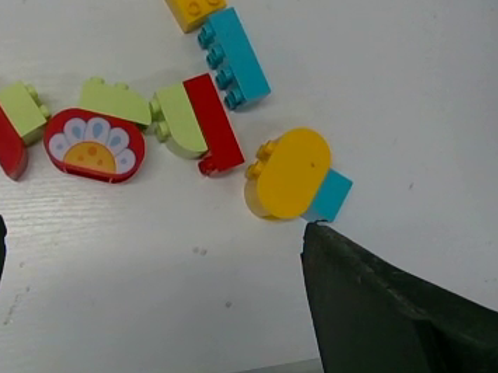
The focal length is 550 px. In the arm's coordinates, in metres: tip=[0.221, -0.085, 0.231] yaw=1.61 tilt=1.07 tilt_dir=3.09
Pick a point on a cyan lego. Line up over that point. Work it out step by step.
Cyan lego: pixel (333, 192)
Going straight down, the gripper lands at: (111, 253)
Offset right in the image ≈ 0.142 m
Offset up in the image ≈ 0.039 m
Image right, in the arm's axes = (cos(yaw), sin(yaw)) = (cos(1.61), sin(1.61)) = (-0.039, 0.999)
Image up, in the arm's axes = (-sin(yaw), cos(yaw)) = (-0.999, -0.039)
Move = offset right × image right + offset up × image up = 0.142 × (-0.039, 0.999) + 0.039 × (-0.999, -0.039) = (-0.044, 0.140) m
Target = tip + move = (0.221, -0.085) + (-0.044, 0.140) = (0.177, 0.055) m
Length of the move = √((-0.044)² + 0.140²) = 0.147 m
Lined up before moving (within 0.02 m)? 0.147 ≥ 0.02, so no
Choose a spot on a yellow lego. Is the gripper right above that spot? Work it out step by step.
Yellow lego: pixel (18, 98)
Going straight down, the gripper lands at: (111, 253)
Offset right in the image ≈ -0.060 m
Offset up in the image ≈ 0.092 m
Image right, in the arm's axes = (cos(yaw), sin(yaw)) = (cos(1.61), sin(1.61)) = (-0.039, 0.999)
Image up, in the arm's axes = (-sin(yaw), cos(yaw)) = (-0.999, -0.039)
Move = offset right × image right + offset up × image up = -0.060 × (-0.039, 0.999) + 0.092 × (-0.999, -0.039) = (-0.090, -0.064) m
Target = tip + move = (0.221, -0.085) + (-0.090, -0.064) = (0.131, -0.149) m
Length of the move = √((-0.090)² + (-0.064)²) = 0.110 m
Lined up (within 0.02 m)? 0.110 ≥ 0.02, so no
